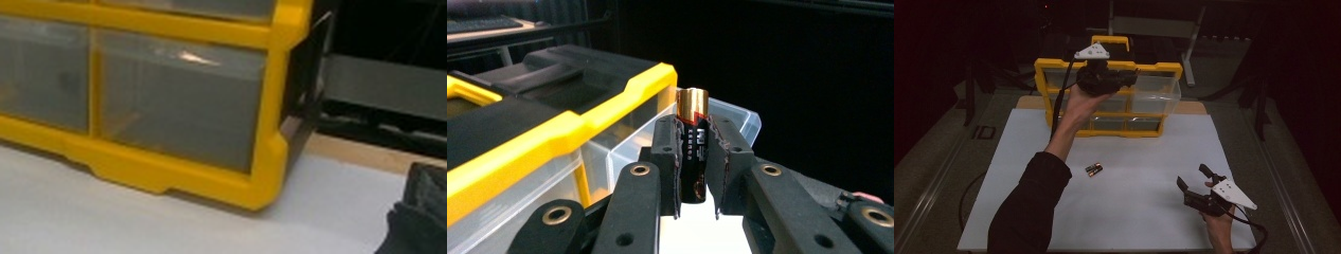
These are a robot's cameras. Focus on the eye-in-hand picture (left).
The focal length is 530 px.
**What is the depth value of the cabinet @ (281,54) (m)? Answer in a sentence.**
Looking through the camera, the cabinet @ (281,54) is about 0.302 m away.

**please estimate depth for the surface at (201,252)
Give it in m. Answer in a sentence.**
From the viewpoint of this photo, the surface at (201,252) is 0.302 m away.

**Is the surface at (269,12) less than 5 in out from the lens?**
No.

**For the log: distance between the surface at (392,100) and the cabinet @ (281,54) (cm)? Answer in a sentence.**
The actual distance between the surface at (392,100) and the cabinet @ (281,54) is close to 155.5 cm.

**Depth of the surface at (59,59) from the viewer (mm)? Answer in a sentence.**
The surface at (59,59) is at a depth of 360 mm.

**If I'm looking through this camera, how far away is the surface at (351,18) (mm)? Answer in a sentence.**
The estimated depth of the surface at (351,18) from the camera is 1750 mm.

